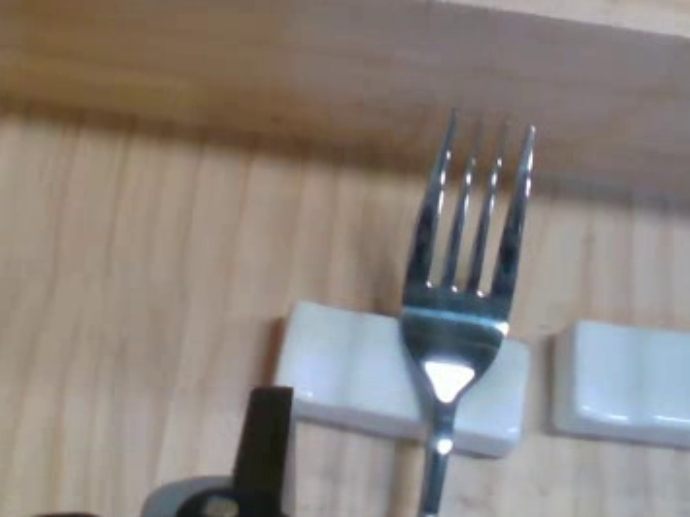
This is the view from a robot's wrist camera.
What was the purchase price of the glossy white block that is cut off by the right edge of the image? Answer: Cannot be determined from the photo.
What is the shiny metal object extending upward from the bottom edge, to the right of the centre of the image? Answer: A fork.
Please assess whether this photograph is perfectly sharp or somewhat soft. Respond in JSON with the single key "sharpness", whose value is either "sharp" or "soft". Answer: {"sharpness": "soft"}
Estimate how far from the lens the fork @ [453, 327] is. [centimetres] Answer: 35.3 centimetres
